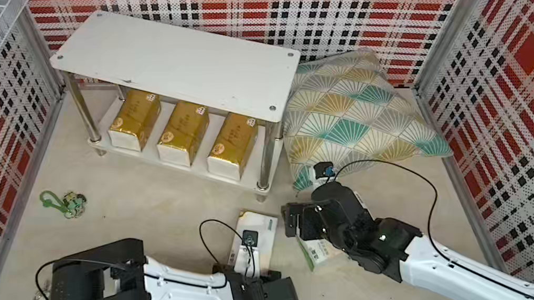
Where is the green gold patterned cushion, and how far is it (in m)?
(344, 109), 0.953 m
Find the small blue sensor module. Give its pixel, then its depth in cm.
(40, 298), 47.9 cm
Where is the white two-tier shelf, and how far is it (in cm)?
(210, 106), 74.3 cm
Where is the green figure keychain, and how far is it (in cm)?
(72, 205), 95.4 cm
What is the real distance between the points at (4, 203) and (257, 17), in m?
0.843
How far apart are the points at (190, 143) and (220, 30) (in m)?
0.386
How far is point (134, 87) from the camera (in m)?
0.772
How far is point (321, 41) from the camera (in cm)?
118.7
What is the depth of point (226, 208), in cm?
95.8
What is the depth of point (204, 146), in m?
1.010
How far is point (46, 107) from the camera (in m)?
1.242
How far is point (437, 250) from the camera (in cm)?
53.7
